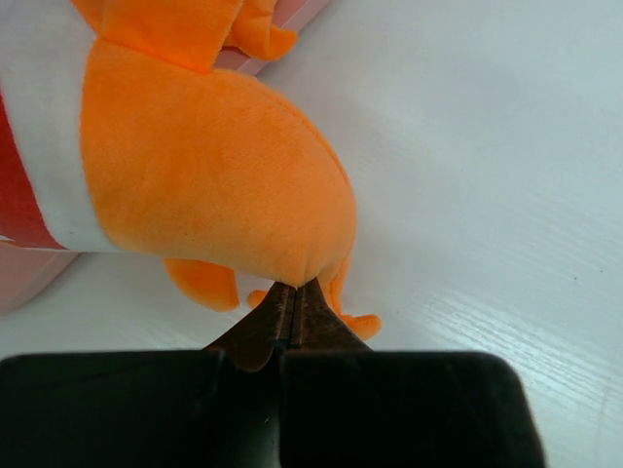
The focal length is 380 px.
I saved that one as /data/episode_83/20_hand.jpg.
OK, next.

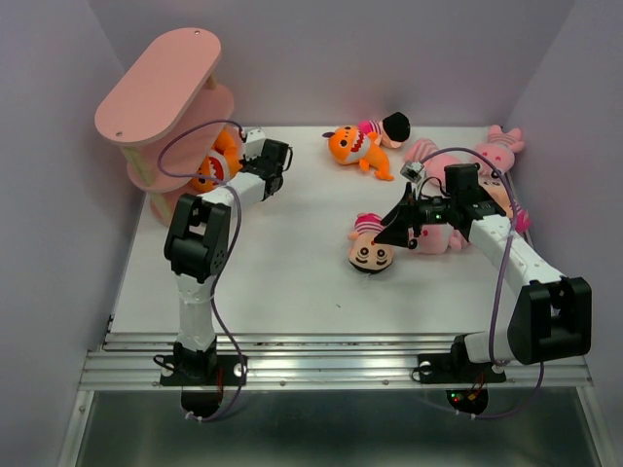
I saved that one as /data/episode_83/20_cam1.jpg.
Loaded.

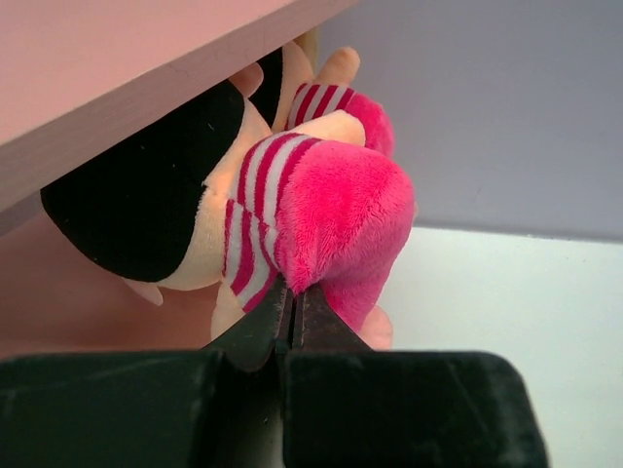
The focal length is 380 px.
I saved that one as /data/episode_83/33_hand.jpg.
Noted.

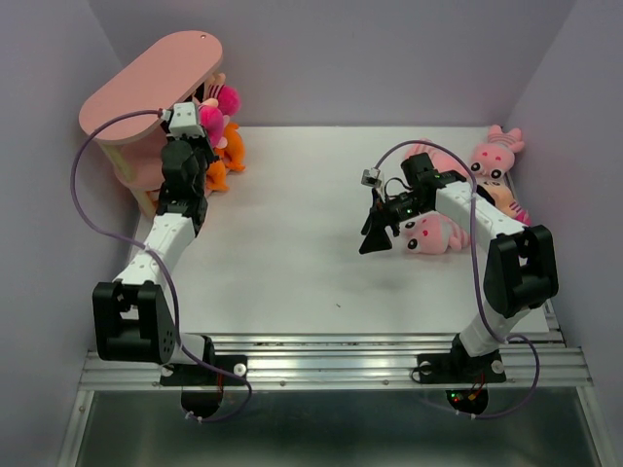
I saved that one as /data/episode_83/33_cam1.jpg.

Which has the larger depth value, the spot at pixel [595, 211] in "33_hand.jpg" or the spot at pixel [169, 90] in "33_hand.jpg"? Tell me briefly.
That's the spot at pixel [595, 211] in "33_hand.jpg".
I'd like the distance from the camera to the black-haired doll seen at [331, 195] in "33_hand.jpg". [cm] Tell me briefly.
Roughly 13.3 centimetres from the viewpoint.
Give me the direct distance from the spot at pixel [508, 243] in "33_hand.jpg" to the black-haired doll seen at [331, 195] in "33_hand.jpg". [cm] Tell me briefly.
50.7 centimetres
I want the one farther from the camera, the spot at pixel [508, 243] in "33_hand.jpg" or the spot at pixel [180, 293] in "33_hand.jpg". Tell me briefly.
The spot at pixel [508, 243] in "33_hand.jpg".
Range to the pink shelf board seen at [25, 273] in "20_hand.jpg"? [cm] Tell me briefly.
It's roughly 21.1 centimetres from the lens.
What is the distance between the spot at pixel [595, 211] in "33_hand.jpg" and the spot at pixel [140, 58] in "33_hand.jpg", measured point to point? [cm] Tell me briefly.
Roughly 61.8 centimetres.
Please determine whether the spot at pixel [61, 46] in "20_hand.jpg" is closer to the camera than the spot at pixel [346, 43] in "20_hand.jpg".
Yes
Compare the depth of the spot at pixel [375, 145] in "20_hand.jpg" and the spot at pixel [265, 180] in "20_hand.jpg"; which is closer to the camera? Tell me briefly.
The spot at pixel [265, 180] in "20_hand.jpg", it seems.
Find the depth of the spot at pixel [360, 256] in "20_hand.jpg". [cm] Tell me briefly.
Somewhere near 21.0 centimetres.
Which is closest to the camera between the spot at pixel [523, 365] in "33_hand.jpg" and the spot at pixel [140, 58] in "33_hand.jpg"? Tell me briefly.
It's the spot at pixel [140, 58] in "33_hand.jpg".
